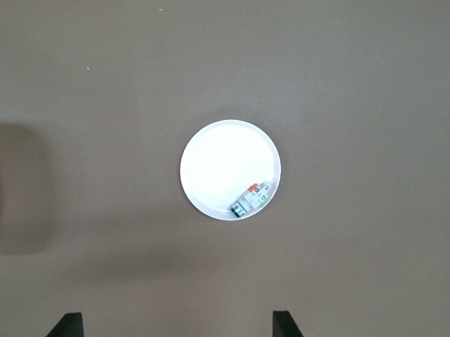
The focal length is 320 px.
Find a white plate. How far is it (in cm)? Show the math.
Pixel: (231, 155)
Edge pixels: (181, 170), (280, 170)
Apparent size = 280 - 181 = 99 px
Real size ≈ 18.4 cm
Depth = focal length * real size / apparent size = 320 * 18.4 / 99 = 59.5 cm
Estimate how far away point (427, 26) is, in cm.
56.0
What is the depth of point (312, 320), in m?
0.650
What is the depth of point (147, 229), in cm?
62.7
